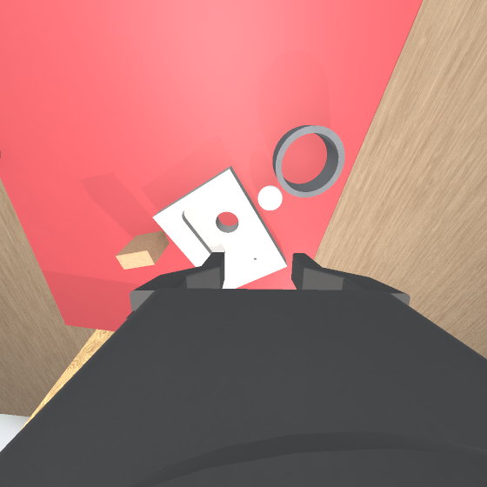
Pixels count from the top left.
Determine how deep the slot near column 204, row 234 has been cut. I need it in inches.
0.5 inches
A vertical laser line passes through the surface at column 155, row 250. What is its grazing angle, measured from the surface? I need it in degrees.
0 degrees
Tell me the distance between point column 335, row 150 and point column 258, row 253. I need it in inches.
7.9 inches
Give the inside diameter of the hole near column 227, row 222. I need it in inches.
1.6 inches
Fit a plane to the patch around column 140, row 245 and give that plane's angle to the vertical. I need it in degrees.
0 degrees
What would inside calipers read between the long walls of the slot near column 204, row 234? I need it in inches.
1.2 inches
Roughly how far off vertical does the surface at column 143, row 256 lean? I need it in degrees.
89 degrees
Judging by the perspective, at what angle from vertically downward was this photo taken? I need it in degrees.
31 degrees
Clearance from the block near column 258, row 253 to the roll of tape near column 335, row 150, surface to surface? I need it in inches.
2.2 inches
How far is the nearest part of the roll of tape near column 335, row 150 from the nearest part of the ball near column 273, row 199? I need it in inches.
0.3 inches
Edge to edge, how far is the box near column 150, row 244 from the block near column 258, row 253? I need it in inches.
0.7 inches
